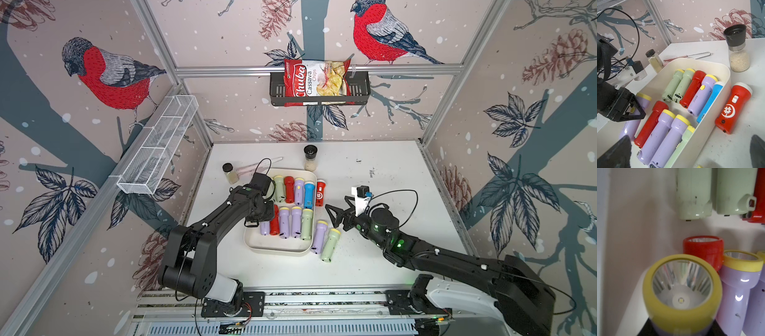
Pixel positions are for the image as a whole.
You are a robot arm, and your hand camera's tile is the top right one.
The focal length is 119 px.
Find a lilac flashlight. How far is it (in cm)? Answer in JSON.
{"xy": [629, 129], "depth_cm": 32.6}
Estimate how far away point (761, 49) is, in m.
0.434
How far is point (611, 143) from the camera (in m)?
0.343
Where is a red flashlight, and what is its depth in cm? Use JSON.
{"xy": [733, 108], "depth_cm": 27.4}
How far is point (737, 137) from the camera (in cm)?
25.9
